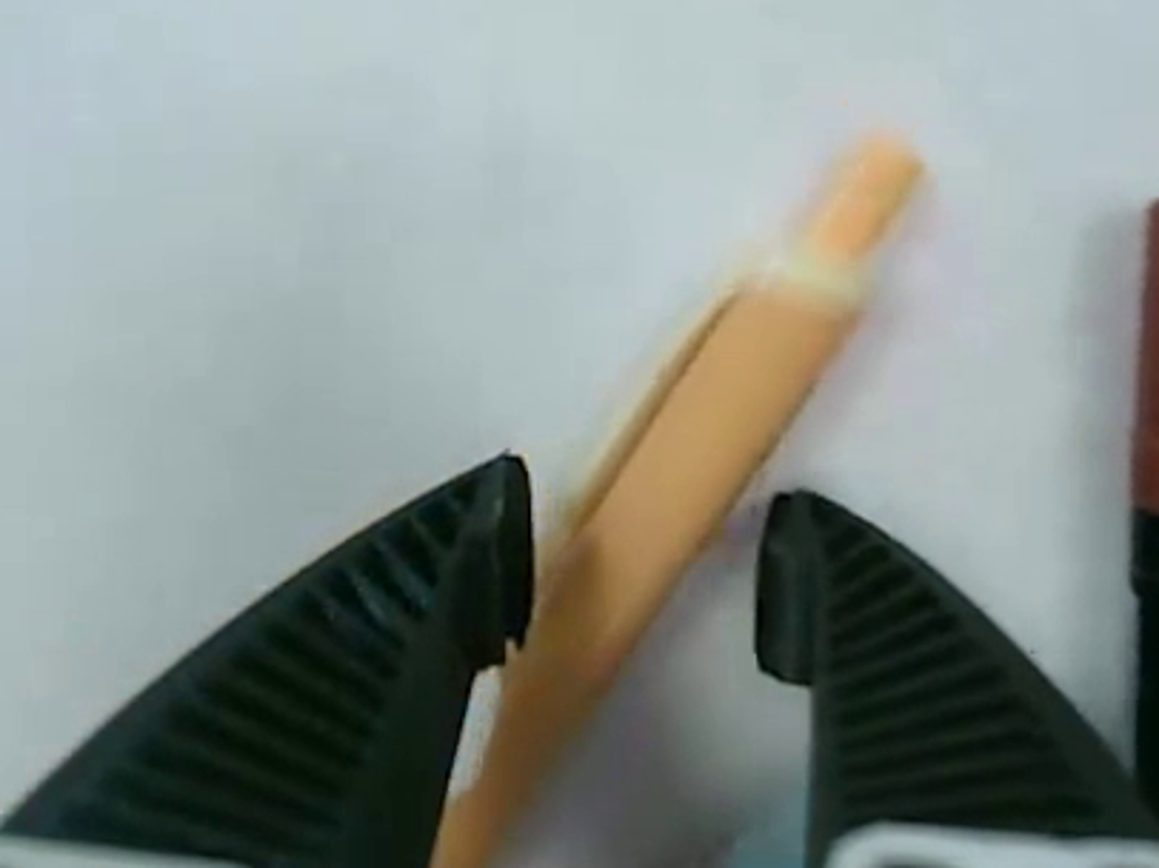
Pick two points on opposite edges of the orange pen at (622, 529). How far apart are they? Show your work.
Real size: about 1.6 cm
Endpoints: (576, 498), (685, 572)
Apparent size = sqrt((685 - 576)^2 + (572 - 498)^2) = 132 px
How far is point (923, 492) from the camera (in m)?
0.145
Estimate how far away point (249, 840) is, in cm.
8.3
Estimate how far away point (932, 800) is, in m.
0.088
